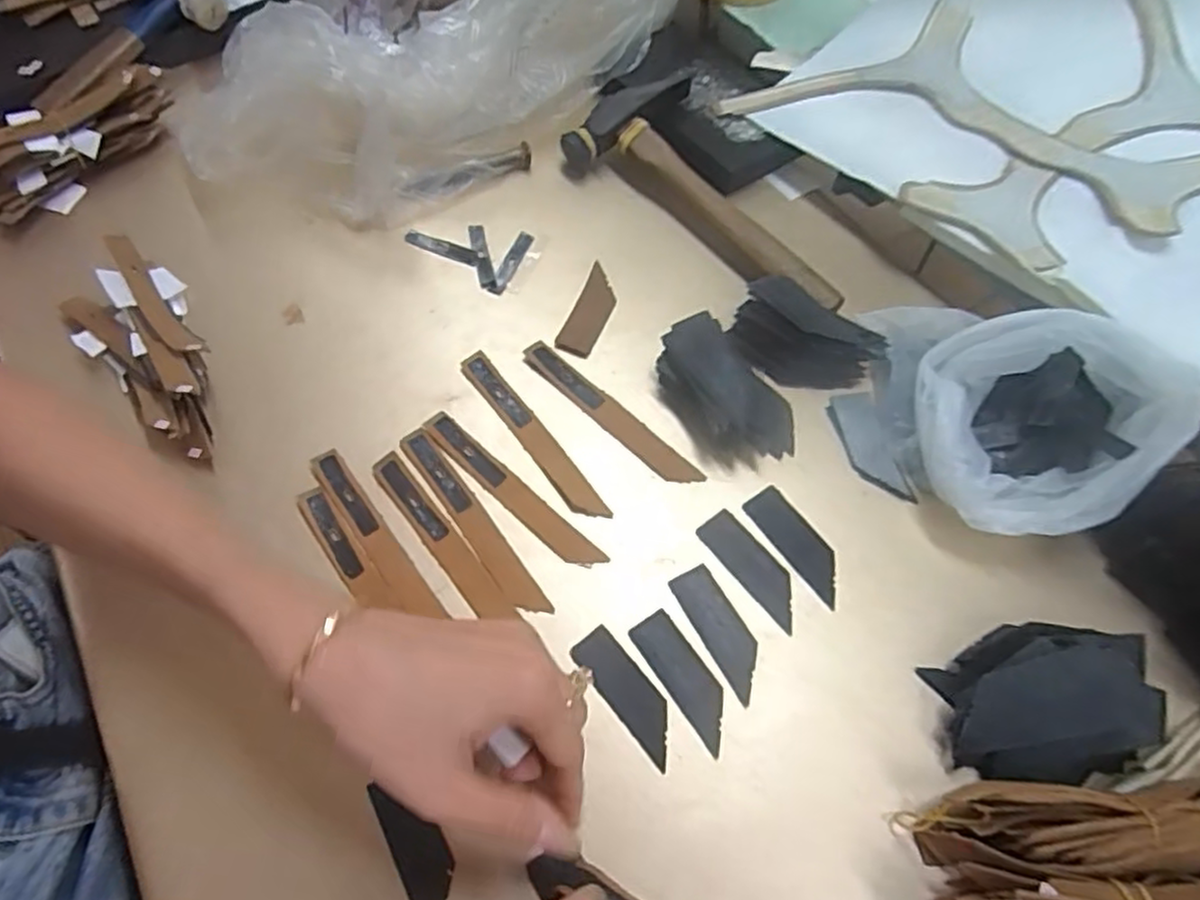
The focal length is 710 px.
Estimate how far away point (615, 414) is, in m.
0.406
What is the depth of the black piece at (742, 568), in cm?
36.1
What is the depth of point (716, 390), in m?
0.380
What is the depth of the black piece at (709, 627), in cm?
34.7
